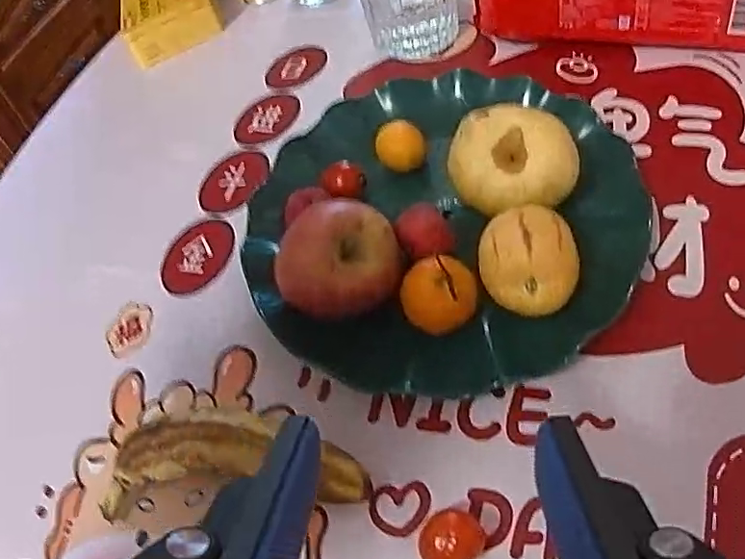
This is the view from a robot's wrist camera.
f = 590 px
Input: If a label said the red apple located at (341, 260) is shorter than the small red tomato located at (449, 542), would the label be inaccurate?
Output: yes
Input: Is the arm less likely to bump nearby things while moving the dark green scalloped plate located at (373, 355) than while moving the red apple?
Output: no
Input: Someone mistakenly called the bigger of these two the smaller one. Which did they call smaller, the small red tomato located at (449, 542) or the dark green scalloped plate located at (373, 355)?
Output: the dark green scalloped plate
